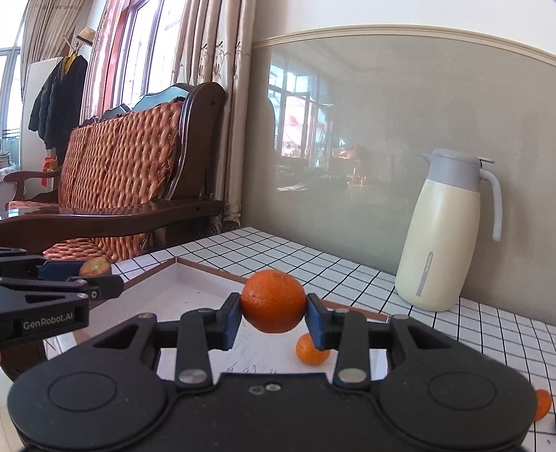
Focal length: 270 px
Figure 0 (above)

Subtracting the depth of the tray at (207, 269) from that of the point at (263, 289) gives -10.5in.
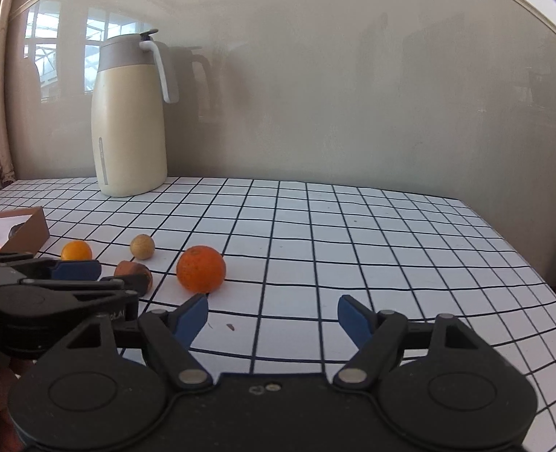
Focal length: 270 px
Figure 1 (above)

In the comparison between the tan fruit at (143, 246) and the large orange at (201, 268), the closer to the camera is the large orange.
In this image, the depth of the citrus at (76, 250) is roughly 8.6in.
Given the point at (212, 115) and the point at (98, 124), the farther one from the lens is the point at (212, 115).
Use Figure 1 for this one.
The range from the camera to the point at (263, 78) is 17.3in.
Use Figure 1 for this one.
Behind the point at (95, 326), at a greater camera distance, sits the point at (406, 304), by 5.9in.
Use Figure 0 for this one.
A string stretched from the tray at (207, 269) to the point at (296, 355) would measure 7.3in.
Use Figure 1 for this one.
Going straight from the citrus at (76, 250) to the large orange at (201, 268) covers 5.6in.
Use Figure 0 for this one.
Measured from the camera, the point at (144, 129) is 30.6in away.
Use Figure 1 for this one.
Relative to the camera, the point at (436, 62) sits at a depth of 15.3in.
